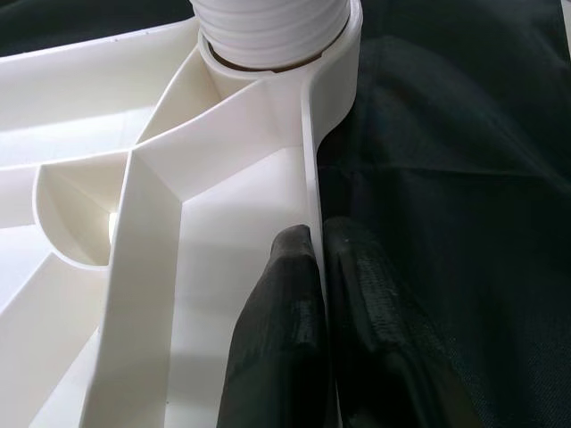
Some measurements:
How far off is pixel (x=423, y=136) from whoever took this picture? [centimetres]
Approximately 14.2 centimetres.
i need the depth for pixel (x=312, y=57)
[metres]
The depth is 0.122 metres.
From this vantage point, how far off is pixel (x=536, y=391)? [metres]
Looks like 0.098 metres.
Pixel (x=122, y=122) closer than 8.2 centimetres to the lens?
No.
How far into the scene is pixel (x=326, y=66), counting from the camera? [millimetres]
It's about 124 millimetres away.
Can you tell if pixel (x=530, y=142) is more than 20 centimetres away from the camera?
No.
